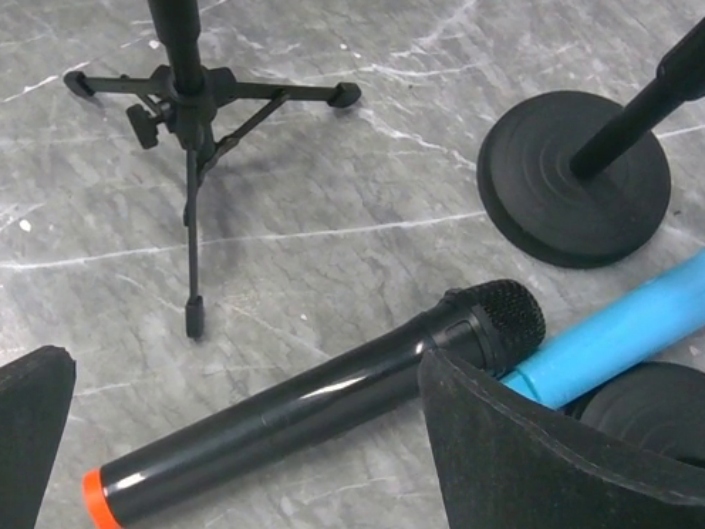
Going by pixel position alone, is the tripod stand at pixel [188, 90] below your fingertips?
No
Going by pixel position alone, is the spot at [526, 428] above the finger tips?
No
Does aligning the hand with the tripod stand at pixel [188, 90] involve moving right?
No
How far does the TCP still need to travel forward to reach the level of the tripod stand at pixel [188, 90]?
About 0.169 meters
